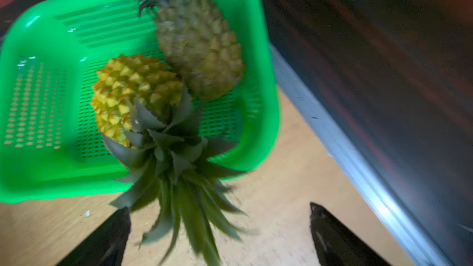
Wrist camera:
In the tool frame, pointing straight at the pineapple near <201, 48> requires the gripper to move up.
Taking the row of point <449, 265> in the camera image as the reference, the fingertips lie above it.
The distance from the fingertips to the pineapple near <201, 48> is 17 centimeters.
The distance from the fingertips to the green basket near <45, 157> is 33 centimeters.
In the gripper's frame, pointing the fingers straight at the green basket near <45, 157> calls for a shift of 27 centimeters left and 10 centimeters down.
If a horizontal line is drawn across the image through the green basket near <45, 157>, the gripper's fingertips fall below it.
